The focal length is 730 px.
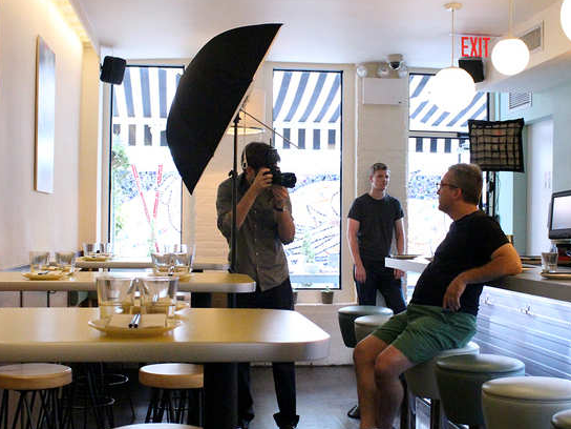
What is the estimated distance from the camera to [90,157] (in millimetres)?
6704

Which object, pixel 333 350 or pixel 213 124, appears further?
pixel 333 350

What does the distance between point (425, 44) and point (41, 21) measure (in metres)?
3.41

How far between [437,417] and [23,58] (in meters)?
3.09

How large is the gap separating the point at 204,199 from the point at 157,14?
6.26 ft

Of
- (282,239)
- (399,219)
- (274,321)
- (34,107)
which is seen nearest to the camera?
(274,321)

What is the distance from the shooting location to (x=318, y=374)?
6415 mm

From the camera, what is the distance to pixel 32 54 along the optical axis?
4.57 meters

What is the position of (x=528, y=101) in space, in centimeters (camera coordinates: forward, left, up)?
(738, -247, 115)

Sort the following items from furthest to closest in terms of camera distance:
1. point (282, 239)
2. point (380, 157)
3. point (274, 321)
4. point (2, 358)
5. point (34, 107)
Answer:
1. point (380, 157)
2. point (34, 107)
3. point (282, 239)
4. point (274, 321)
5. point (2, 358)

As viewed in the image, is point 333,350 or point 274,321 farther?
point 333,350

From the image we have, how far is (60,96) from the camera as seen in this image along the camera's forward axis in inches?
223

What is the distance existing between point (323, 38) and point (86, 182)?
2.50m

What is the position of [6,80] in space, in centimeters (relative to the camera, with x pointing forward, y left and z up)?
(401, 151, 72)

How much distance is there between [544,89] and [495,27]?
1.18 m

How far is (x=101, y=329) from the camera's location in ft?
4.88

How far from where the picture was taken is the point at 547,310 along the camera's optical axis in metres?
3.24

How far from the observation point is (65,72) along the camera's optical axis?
587 cm

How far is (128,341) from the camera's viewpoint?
144 cm

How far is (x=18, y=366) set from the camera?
3000mm

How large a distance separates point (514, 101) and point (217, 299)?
14.9 ft

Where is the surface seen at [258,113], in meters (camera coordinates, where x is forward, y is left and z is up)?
(5.45, 0.20, 0.75)

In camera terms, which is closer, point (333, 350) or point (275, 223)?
point (275, 223)
